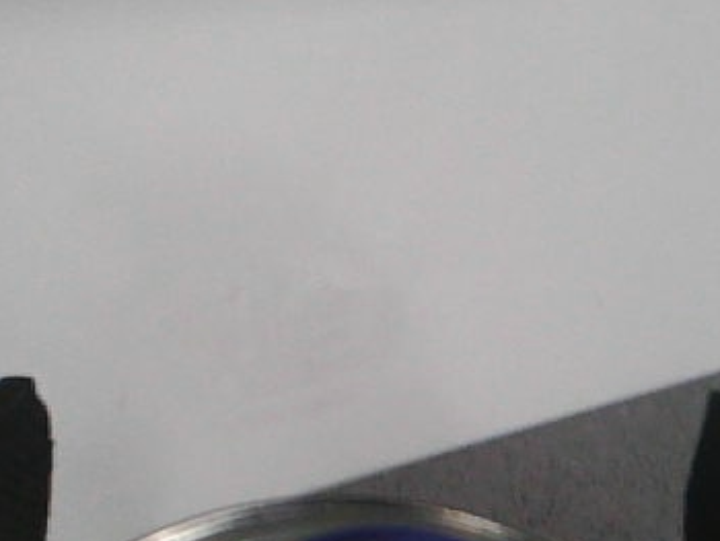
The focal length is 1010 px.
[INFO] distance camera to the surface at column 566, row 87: 44.2 centimeters.
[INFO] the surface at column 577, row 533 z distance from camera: 45.4 centimeters.
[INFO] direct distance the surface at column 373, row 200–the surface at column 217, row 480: 13.9 centimeters.
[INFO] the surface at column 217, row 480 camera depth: 45.0 centimeters.
